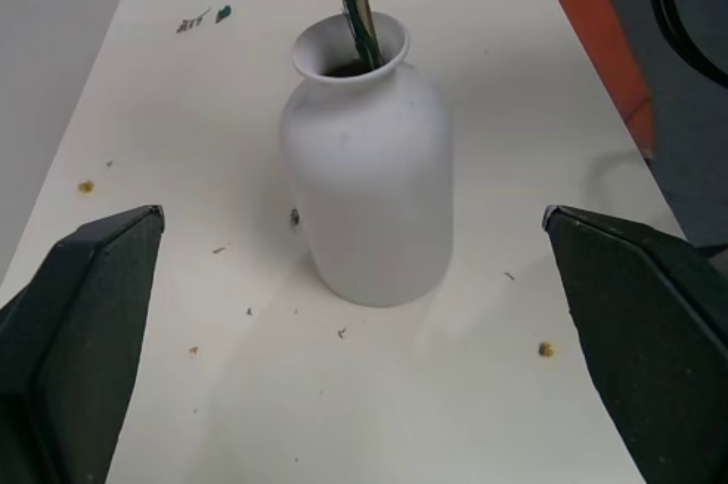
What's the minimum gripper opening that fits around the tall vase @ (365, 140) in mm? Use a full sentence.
The physical width of the tall vase @ (365, 140) comes out to 72 mm.
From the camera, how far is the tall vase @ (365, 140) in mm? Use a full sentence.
The depth of the tall vase @ (365, 140) is 233 mm.
